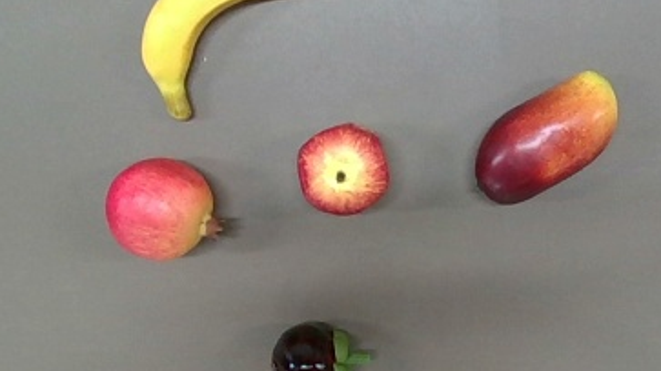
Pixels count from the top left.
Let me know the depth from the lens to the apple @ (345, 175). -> 501mm.
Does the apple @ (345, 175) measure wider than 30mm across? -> Yes.
